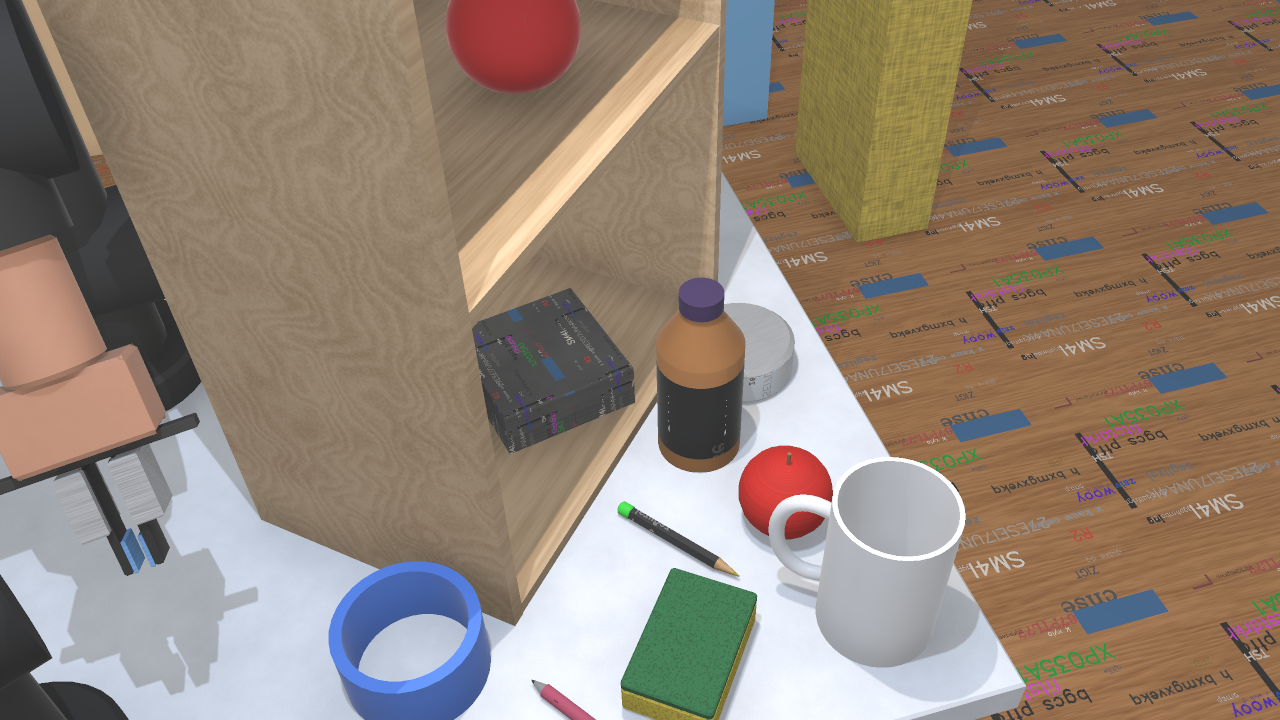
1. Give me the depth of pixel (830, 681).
26.6 inches.
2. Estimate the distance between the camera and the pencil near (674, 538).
29.4 inches.
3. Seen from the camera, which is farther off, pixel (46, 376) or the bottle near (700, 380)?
The bottle near (700, 380).
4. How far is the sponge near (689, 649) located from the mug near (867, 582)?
4.6 inches.
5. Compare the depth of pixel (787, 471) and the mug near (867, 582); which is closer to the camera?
The mug near (867, 582).
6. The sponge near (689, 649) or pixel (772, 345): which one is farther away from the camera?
Pixel (772, 345).
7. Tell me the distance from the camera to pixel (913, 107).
73.0 inches.
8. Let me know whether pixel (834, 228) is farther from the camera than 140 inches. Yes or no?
No.
